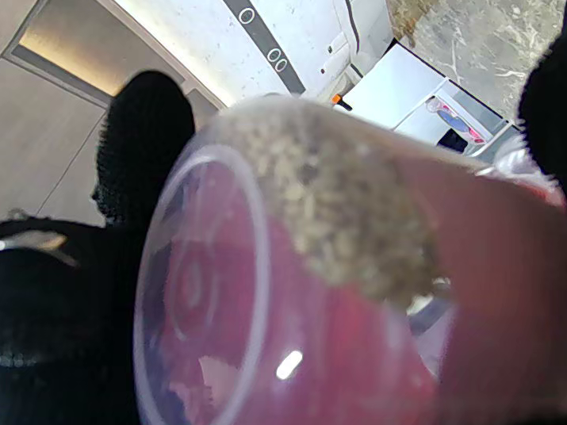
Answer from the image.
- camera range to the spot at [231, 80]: 1.006 m
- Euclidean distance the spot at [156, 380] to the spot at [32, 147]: 0.882 m
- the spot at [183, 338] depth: 0.071 m
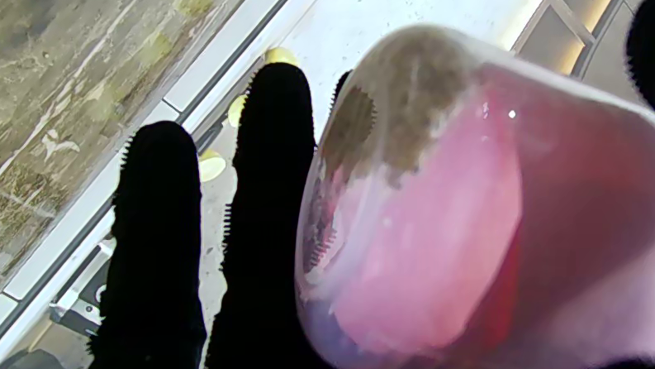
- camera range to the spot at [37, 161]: 0.289 m
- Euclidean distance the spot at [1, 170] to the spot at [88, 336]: 0.325 m
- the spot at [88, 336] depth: 0.520 m
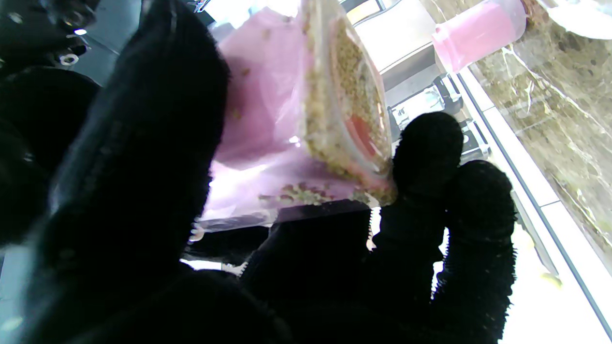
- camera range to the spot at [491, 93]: 0.507 m
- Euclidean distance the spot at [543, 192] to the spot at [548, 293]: 0.177 m
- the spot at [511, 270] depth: 0.087 m
